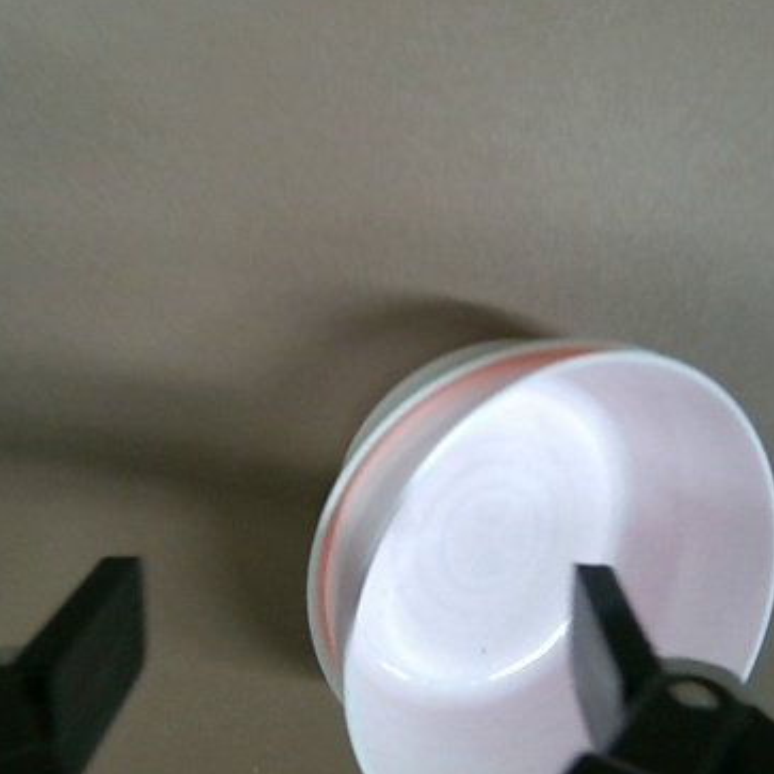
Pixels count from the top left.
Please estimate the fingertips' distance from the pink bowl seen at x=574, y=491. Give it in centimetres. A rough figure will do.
Approximately 9 cm.
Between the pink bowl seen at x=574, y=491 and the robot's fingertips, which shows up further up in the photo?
The pink bowl seen at x=574, y=491.
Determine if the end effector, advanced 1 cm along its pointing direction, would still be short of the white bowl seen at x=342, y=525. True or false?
True.
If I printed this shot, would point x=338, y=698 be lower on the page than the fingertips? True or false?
True.
